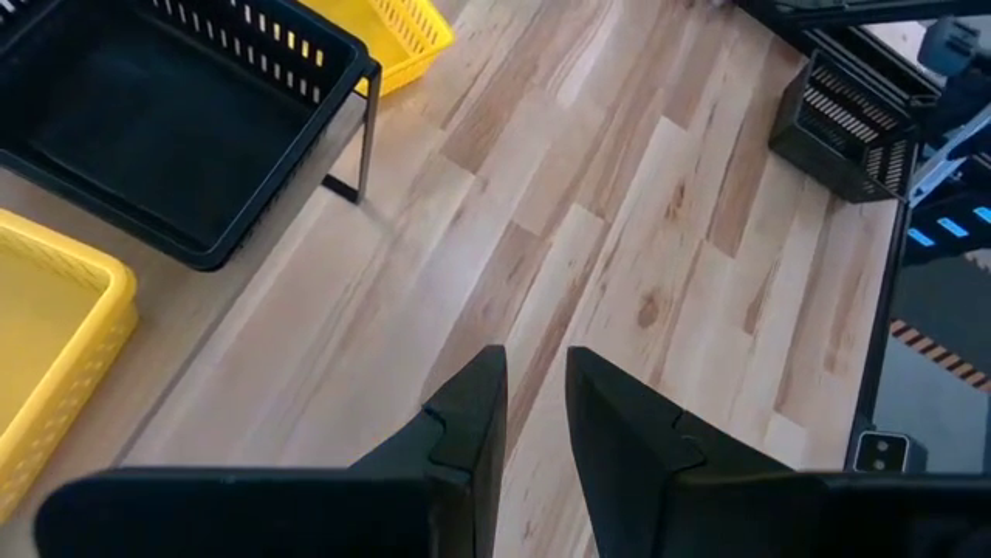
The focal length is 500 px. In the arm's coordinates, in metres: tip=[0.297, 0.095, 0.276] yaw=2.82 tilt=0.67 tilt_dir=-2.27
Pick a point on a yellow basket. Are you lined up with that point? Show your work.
Yellow basket: pixel (67, 285)
Spot straight below the gripper: (404, 407)
Gap right in the picture ≈ -0.158 m
Gap up in the picture ≈ 0.042 m
Picture right, in the arm's axes = (cos(yaw), sin(yaw)) = (cos(2.82), sin(2.82)) = (-0.949, 0.316)
Picture up, in the arm's axes = (-sin(yaw), cos(yaw)) = (-0.316, -0.949)
Move = gap right × picture right + gap up × picture up = -0.158 × (-0.949, 0.316) + 0.042 × (-0.316, -0.949) = (0.137, -0.090) m
New position = tip + move = (0.297, 0.095) + (0.137, -0.090) = (0.434, 0.005) m
Distance to move = √(0.137² + (-0.090)²) = 0.164 m
Lined up (within 0.02 m)? 0.164 ≥ 0.02, so no
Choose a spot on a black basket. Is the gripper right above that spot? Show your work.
Black basket: pixel (174, 98)
Spot straight below the gripper: (404, 407)
Gap right in the picture ≈ -0.137 m
Gap up in the picture ≈ 0.143 m
Picture right, in the arm's axes = (cos(yaw), sin(yaw)) = (cos(2.82), sin(2.82)) = (-0.949, 0.316)
Picture up, in the arm's axes = (-sin(yaw), cos(yaw)) = (-0.316, -0.949)
Move = gap right × picture right + gap up × picture up = -0.137 × (-0.949, 0.316) + 0.143 × (-0.316, -0.949) = (0.085, -0.179) m
New position = tip + move = (0.297, 0.095) + (0.085, -0.179) = (0.382, -0.084) m
Distance to move = √(0.085² + (-0.179)²) = 0.198 m
Lined up (within 0.02 m)? 0.198 ≥ 0.02, so no
